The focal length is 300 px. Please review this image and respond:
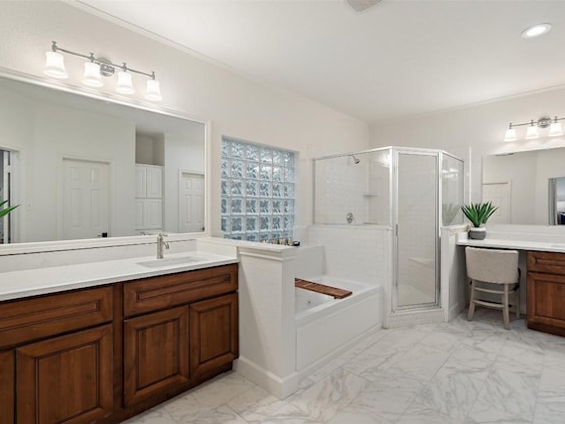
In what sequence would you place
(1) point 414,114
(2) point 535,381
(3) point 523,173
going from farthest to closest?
1. (1) point 414,114
2. (3) point 523,173
3. (2) point 535,381

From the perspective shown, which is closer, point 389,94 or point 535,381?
point 535,381

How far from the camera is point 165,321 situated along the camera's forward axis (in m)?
1.82

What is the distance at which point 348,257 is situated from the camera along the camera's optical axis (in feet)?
11.0

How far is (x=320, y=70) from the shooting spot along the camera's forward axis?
2.94 metres

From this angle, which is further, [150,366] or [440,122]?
[440,122]

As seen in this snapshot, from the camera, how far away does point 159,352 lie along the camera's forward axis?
5.90 feet

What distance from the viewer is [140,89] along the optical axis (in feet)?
7.57

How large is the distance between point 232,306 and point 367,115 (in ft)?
10.9

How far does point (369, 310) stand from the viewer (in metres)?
2.87

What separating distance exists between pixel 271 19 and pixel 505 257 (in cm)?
294

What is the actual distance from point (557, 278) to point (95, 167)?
12.9 ft

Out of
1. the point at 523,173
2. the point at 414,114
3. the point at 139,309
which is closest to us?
the point at 139,309

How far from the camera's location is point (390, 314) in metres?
3.03

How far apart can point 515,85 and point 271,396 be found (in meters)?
3.83

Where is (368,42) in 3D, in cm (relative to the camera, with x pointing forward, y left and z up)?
(240, -69, 136)

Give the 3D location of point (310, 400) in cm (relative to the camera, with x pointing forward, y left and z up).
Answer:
(190, -18, -118)

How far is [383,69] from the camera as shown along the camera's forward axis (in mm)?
2869

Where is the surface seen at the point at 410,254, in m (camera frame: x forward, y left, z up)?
(3.26, -1.39, -0.46)

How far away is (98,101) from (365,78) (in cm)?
242

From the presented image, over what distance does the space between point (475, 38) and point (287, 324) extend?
2564mm

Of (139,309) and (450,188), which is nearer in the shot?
(139,309)

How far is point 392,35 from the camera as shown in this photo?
2304 millimetres
